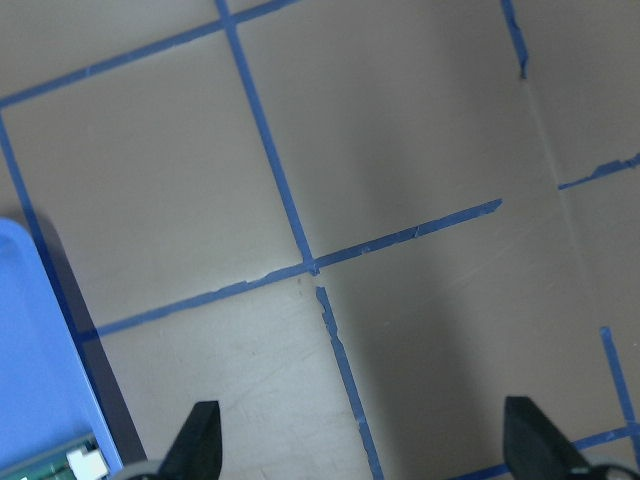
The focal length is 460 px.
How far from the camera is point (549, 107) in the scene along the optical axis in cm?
41.9

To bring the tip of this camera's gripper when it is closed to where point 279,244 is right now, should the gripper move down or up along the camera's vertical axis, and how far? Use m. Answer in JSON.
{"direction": "up", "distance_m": 0.055}

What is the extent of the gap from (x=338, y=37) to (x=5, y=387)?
46.4 cm

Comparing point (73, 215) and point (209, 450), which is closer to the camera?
point (209, 450)

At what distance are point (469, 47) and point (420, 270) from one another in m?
0.207

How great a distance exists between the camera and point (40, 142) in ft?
1.439

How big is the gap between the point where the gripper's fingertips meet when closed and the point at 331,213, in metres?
0.285

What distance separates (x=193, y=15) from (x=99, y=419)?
37.9 centimetres

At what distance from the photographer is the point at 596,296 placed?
427mm

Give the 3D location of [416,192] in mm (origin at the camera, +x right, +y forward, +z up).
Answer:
(86, 428, 46)

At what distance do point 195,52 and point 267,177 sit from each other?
133mm

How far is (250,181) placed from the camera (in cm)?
43.3

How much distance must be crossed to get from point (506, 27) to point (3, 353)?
1.856 feet

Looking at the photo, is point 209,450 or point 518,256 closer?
point 209,450

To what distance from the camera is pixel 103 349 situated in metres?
0.448

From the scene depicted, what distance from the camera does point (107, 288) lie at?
44.5 cm

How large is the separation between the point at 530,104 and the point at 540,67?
0.111ft

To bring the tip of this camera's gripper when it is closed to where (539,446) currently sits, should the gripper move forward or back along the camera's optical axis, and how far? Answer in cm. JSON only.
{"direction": "back", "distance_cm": 4.0}

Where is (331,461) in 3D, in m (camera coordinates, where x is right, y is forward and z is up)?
(0.008, 0.446, -0.211)

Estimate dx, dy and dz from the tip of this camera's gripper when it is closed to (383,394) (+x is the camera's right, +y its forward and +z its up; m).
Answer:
(0.045, 0.280, -0.087)

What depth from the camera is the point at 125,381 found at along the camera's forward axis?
1.476 ft

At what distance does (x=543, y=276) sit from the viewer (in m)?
0.428

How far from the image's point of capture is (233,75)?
42.8 centimetres

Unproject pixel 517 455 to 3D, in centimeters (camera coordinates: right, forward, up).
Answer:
(5.7, 13.6, -6.3)
